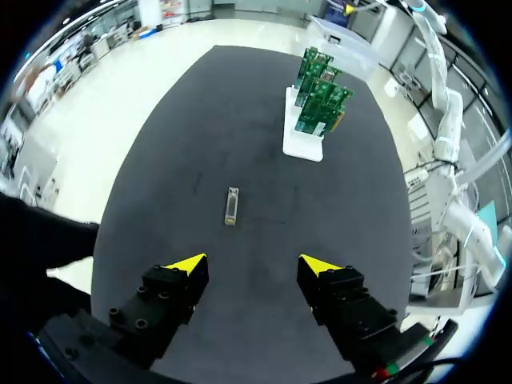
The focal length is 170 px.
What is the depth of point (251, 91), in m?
0.37
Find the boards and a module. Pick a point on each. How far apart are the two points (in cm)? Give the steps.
Boards: at (320, 96), depth ≈ 20.6 cm
Module: at (231, 206), depth ≈ 25.9 cm
Offset across the image ≈ 21.2 cm
Depth offset = 25.9 - 20.6 = 5.3 cm
Distance = √(offset across the image² + depth offset²) = √(21.2² + 5.3²) = 21.9 cm
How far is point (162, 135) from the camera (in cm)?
29.7
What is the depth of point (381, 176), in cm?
32.5
